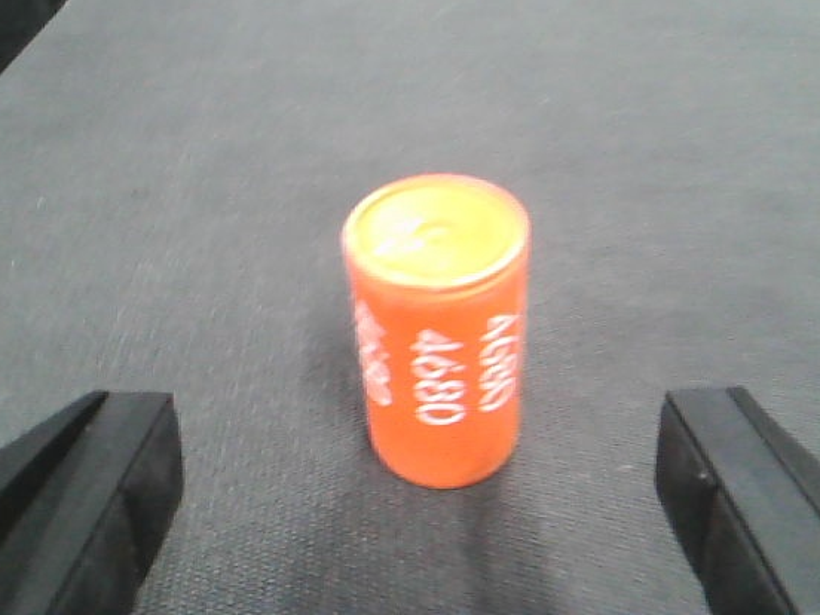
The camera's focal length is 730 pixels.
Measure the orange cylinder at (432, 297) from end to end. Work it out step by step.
Real size ≈ 9.0 cm
Edge pixels: (423, 484), (438, 174)
Apparent size = √((438 − 423)² + (484 − 174)²) = 310 px
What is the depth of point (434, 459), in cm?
20.6
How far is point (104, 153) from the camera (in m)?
0.359
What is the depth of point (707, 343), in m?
0.263
